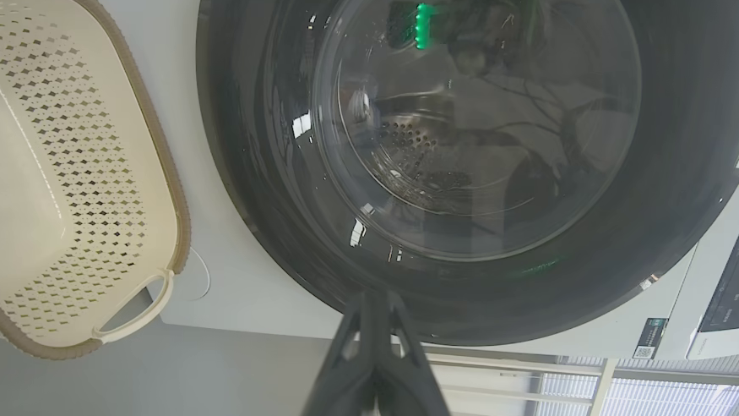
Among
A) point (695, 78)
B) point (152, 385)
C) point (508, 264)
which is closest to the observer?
point (695, 78)

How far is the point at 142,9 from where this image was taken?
39.4 centimetres

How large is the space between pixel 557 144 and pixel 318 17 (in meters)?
0.24

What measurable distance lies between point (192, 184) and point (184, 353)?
0.35 m

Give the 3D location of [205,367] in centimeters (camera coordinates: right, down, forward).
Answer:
(-29.4, 28.8, 73.8)

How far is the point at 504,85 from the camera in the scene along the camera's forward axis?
37.1 cm

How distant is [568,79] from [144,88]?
407 mm

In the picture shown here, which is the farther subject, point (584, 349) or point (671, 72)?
point (584, 349)

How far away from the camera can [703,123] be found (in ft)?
1.01

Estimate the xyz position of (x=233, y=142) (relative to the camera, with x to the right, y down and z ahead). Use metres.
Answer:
(-0.127, -0.061, 0.396)

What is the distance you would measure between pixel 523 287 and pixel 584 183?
0.385 feet

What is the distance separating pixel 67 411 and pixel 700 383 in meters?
0.92

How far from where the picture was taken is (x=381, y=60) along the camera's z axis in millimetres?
384

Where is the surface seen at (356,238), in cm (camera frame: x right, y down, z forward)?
(-1.2, 3.2, 43.7)

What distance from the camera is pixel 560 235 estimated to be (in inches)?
15.67

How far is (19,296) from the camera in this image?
1.321 ft

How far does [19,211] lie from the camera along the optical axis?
0.43 metres

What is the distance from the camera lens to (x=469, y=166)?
1.348 feet

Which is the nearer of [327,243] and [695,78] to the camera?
[695,78]

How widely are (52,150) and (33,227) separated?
0.283 ft

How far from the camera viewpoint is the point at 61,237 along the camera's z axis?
47.4 cm

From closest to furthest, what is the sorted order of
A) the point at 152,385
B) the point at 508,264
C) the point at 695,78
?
the point at 695,78 < the point at 508,264 < the point at 152,385

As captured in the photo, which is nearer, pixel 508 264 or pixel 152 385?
pixel 508 264
